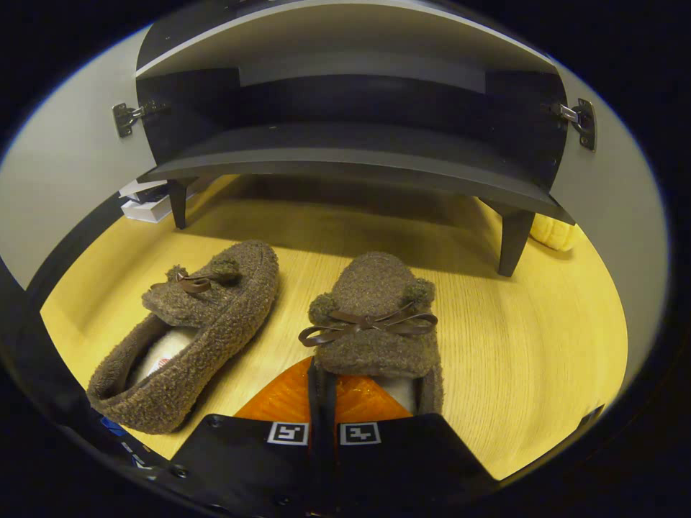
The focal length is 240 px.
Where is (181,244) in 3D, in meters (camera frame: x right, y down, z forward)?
(-0.217, -0.024, 0.250)

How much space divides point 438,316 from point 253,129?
0.369 meters

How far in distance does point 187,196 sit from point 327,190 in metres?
0.263

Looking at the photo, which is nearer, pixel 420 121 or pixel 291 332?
pixel 291 332

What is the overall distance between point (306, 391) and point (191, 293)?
0.307 feet

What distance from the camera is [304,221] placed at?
282mm

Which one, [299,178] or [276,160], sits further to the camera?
[299,178]

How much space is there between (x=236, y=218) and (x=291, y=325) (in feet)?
0.660

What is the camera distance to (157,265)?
221 millimetres

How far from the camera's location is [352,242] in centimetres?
25.2

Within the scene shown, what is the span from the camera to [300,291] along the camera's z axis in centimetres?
20.2

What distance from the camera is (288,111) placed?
321 mm

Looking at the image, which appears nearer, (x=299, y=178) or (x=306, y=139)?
(x=306, y=139)

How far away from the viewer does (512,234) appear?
0.625 feet

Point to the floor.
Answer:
(530, 345)

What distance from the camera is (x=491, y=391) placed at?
128 mm

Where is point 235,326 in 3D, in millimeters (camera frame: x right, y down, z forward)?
(-71, 51, 131)

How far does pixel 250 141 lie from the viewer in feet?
0.709
